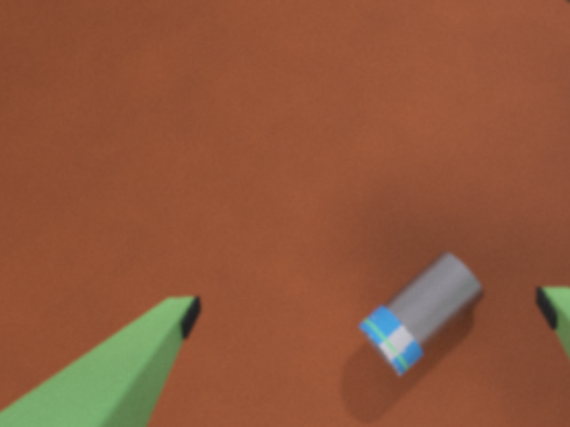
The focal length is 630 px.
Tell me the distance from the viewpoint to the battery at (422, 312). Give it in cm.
approximately 31.6 cm
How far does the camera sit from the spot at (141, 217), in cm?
approximately 41.7 cm
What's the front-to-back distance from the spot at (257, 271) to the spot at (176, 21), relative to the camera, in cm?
approximately 10.5 cm
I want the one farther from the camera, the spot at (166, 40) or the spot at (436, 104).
the spot at (166, 40)
